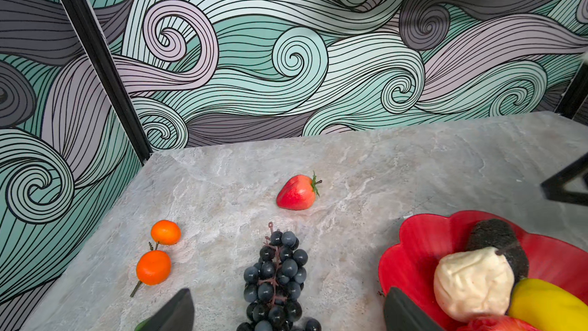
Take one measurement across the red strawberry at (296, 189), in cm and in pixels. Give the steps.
Physical size ~ 5.7 cm
Endpoints: (287, 182), (313, 202)
Size in pixels = sqrt((313 - 287)**2 + (202 - 182)**2) = 33 px
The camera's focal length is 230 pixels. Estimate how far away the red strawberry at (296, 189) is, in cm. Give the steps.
Depth = focal length * physical size / size in pixels = 230 * 5.7 / 33 = 39.7 cm
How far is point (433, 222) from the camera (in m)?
0.315
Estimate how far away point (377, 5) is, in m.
0.508
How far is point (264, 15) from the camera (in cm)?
50.5
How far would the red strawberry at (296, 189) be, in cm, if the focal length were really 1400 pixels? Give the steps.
Depth = focal length * physical size / size in pixels = 1400 * 5.7 / 33 = 241.8 cm
